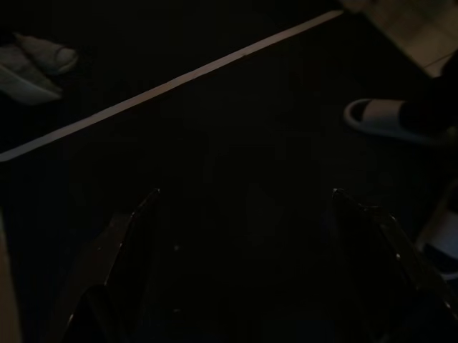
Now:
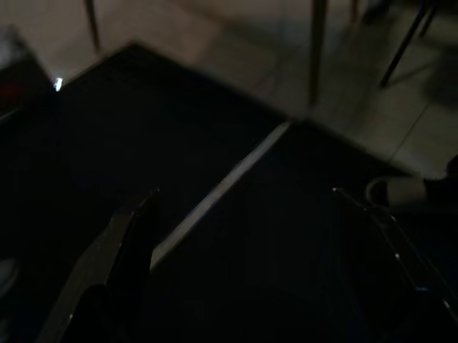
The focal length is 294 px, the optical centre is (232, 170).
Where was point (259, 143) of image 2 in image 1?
[307, 20]
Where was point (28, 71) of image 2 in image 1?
out of view
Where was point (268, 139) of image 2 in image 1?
[317, 19]
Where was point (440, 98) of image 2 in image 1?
out of view
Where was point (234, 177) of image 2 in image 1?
[275, 39]
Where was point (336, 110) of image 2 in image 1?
[393, 13]
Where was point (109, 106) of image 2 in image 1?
out of view
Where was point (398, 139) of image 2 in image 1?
[443, 52]
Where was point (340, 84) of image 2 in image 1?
out of view
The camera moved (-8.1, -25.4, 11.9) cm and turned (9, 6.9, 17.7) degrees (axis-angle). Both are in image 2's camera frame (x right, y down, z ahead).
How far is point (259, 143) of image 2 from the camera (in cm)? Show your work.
Match in image 1: (307, 20)
Lens distortion: small
With the camera's turn undone = (307, 20) rotated by (-9, -6.9, -17.7) degrees = (229, 66)
Disparity in y = 66 - 143 = -77 px
Pixels from centre = 66 - 170 = -104 px
Depth = (focal length * move down - pixels from centre * move ahead) / disparity = (294 * (-25.4) - (-104) * 11.9) / (-77) = (-7467.6 - (-1237.6)) / (-77) = -6230 / (-77) = 80.9 cm
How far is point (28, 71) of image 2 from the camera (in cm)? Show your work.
Match in image 1: out of view, so can't triangulate
Estimated depth: about 91.1 cm
